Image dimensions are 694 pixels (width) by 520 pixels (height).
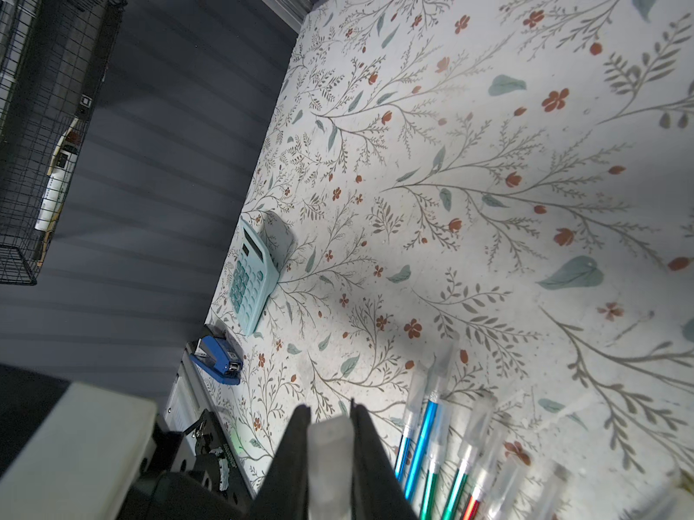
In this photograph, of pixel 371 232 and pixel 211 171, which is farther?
pixel 211 171

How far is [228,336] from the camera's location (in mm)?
516

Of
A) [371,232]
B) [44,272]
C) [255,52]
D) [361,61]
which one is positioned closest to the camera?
[371,232]

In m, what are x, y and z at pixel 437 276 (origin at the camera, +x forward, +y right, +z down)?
(0.261, 0.079, 0.013)

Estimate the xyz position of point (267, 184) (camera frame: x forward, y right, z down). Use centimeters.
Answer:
(53.4, -14.9, -13.1)

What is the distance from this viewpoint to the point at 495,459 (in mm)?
204

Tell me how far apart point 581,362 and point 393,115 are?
28.2 cm

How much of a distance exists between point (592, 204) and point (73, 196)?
2.223 feet

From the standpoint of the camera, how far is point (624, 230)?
18.4 cm

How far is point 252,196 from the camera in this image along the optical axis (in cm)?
56.9

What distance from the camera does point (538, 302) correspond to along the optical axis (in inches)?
8.10

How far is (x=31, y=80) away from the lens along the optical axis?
39.5cm

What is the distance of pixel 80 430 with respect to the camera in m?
0.062

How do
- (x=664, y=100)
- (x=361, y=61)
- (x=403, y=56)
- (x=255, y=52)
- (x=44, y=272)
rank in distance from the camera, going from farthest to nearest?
(x=255, y=52) → (x=44, y=272) → (x=361, y=61) → (x=403, y=56) → (x=664, y=100)

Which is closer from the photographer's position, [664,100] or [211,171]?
[664,100]

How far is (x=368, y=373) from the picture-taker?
28.9 cm

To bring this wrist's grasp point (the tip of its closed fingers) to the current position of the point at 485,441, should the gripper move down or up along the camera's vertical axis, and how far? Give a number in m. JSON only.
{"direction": "down", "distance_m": 0.068}

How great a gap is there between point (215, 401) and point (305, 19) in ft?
2.301

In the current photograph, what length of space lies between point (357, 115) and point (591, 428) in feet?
1.208

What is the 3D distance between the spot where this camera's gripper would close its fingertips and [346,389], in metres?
0.221

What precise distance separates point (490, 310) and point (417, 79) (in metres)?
0.247

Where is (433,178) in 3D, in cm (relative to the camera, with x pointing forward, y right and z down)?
(28.6, 8.3, -7.4)

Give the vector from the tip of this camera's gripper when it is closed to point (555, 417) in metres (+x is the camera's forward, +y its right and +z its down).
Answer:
(0.091, 0.132, 0.041)

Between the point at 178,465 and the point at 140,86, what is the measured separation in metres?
0.570

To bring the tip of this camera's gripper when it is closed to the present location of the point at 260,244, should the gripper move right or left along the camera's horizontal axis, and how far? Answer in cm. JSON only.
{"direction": "left", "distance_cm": 12.2}

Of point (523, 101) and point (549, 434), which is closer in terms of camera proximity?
point (549, 434)

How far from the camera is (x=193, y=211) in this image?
1.898ft
